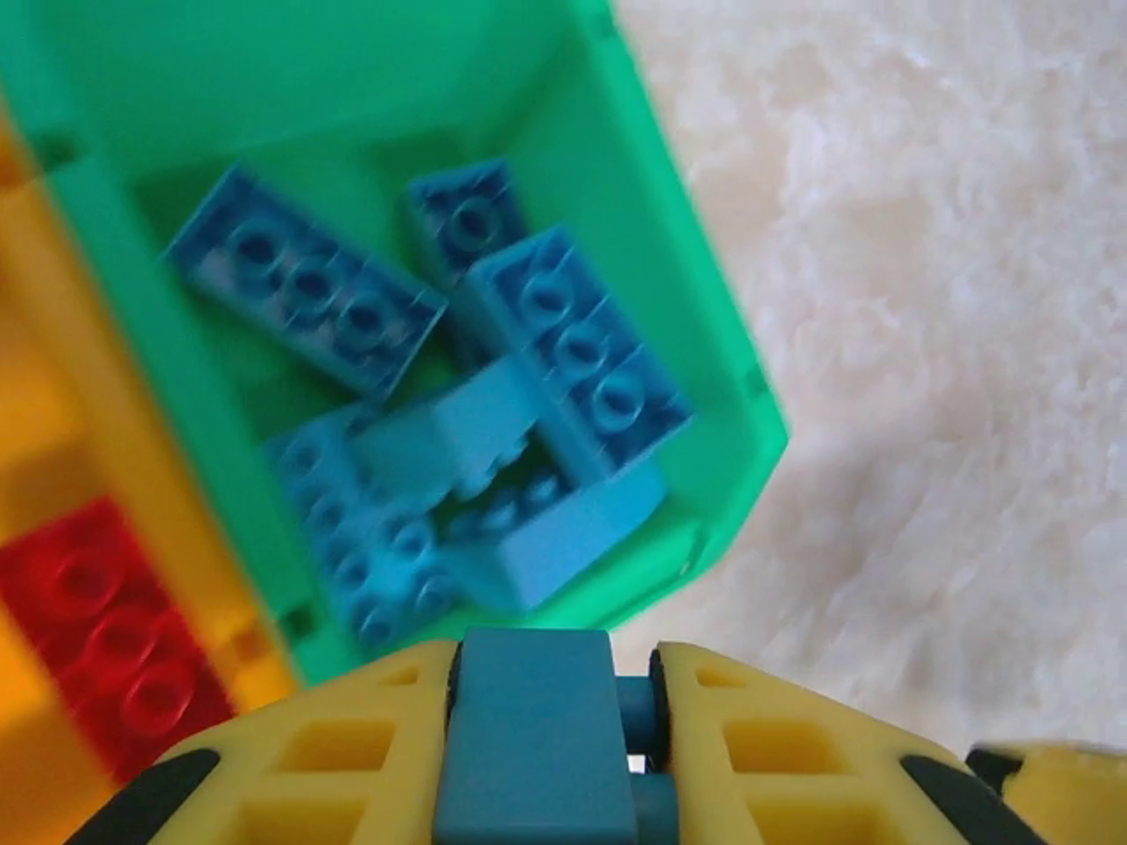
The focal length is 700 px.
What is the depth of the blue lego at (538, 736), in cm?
7.2
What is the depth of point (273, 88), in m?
0.170
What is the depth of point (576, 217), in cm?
18.7
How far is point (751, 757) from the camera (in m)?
0.070
